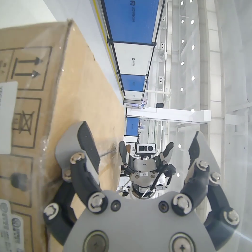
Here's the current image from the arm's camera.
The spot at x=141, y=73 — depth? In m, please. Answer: Approximately 3.819 metres.
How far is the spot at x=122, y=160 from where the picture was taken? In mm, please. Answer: Approximately 260 millimetres.
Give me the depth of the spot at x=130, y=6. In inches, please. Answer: Approximately 72.6 inches.
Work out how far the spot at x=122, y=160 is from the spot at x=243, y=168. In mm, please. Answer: Approximately 5490 millimetres.
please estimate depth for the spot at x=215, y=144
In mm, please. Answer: Approximately 4524 millimetres.
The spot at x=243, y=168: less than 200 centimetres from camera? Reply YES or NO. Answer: NO.
